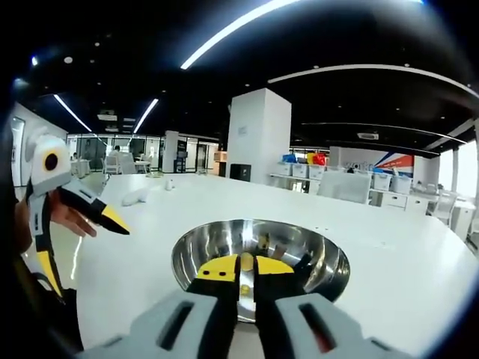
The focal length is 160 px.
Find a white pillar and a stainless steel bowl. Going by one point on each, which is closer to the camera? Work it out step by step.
White pillar: pixel (260, 114), depth ≈ 289.5 cm
Stainless steel bowl: pixel (319, 265), depth ≈ 15.5 cm
Compare the depths: 15.5 < 289.5
Closer to the camera: stainless steel bowl
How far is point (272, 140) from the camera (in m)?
3.029
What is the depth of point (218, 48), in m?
1.843
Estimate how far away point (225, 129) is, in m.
4.096
